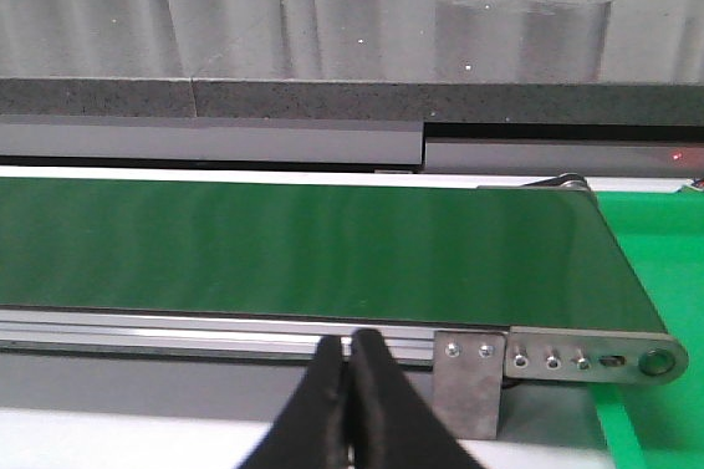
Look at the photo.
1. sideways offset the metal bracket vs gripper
Right 5.6 centimeters.
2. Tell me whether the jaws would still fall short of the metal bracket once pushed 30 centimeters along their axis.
No.
